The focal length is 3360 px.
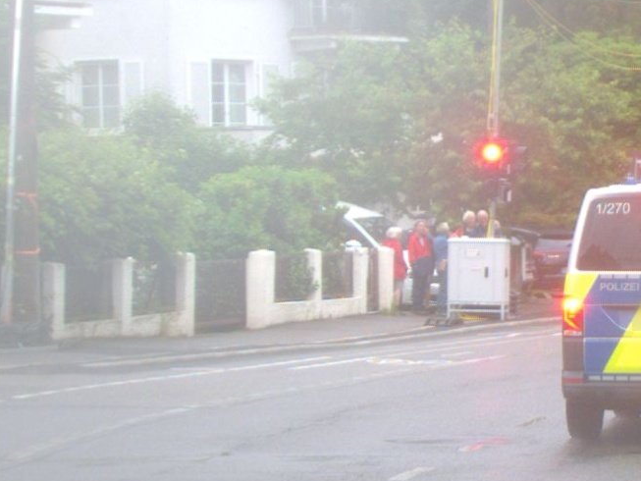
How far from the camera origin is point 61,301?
41350 millimetres

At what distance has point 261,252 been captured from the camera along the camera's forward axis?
51.0 metres

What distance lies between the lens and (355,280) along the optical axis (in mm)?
53586

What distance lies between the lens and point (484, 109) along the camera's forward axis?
61.7 metres

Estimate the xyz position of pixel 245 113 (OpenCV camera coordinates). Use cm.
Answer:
(-154, -262, 6977)

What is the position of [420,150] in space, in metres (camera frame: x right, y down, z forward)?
(1.84, -1.65, 61.97)

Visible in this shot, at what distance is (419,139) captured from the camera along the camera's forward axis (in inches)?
2440

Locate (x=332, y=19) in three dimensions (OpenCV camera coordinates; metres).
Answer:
(0.25, -4.73, 72.50)

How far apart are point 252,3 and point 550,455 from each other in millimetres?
47064

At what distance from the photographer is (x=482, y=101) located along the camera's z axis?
203 ft

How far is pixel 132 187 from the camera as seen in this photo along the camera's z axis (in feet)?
145

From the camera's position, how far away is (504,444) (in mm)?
24625

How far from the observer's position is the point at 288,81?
71132mm
